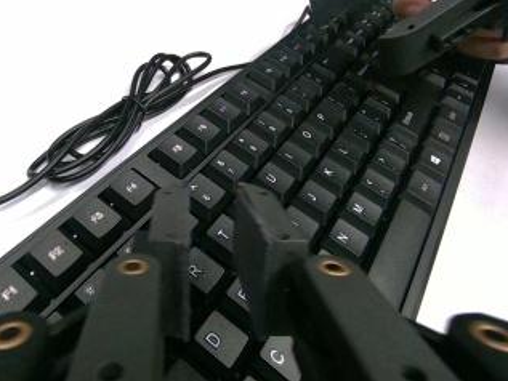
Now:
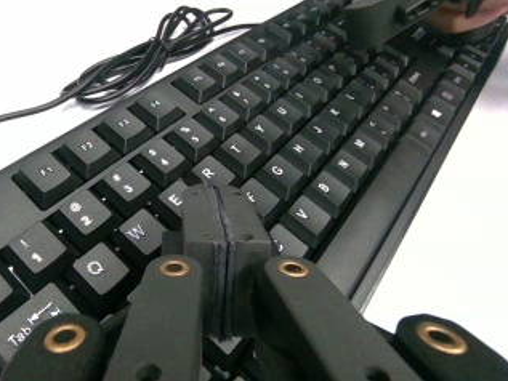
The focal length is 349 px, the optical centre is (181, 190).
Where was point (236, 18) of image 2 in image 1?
[215, 63]
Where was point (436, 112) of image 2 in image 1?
[435, 159]
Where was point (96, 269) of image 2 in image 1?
out of view
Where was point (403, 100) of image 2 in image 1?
[398, 147]
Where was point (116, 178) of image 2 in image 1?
[89, 291]
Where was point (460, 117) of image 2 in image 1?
[459, 161]
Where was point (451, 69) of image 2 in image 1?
[444, 103]
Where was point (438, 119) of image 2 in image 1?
[437, 167]
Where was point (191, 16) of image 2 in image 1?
[168, 64]
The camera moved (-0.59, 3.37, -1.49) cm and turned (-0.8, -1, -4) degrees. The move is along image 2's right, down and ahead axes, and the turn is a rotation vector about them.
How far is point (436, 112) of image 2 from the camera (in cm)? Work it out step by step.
Match in image 1: (435, 159)
Lens distortion: small
Without the rotation = (435, 159) rotated by (0.8, 1, 4) degrees = (446, 172)
Disparity in y = 172 − 112 = 60 px
Pixels from centre = 172 − 190 = -18 px
Depth = (focal length × move down − pixels from centre × move ahead) / disparity = (349 × 3.37 − (-18) × (-1.49)) / 60 = (1176.13 − 26.82) / 60 = 1149.31 / 60 = 19.2 cm
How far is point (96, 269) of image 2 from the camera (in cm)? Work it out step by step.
Match in image 1: out of view, so can't triangulate
Estimated depth ≈ 10.9 cm
